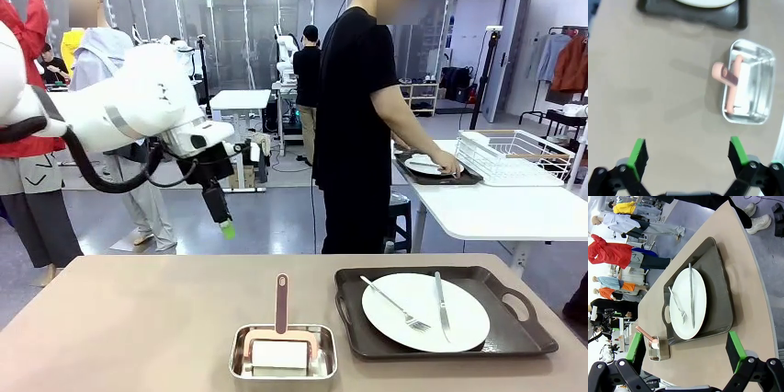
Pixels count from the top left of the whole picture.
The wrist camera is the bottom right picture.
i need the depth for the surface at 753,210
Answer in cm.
118.3 centimeters.
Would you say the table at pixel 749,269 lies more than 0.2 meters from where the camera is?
Yes.
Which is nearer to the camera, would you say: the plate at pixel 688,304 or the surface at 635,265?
The plate at pixel 688,304.
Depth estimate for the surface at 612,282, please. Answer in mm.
3274 millimeters.
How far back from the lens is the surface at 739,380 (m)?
0.074 meters.
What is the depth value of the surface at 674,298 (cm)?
60.6 centimeters.
